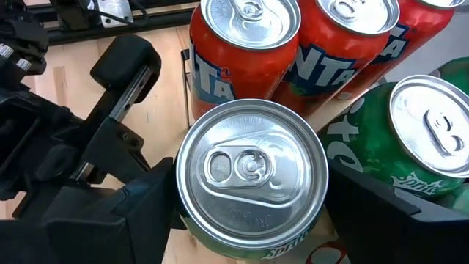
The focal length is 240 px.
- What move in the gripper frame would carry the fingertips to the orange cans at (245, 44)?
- 0.4 cm to the left, 5.4 cm up, 3.0 cm forward.
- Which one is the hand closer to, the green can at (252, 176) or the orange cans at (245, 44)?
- The green can.
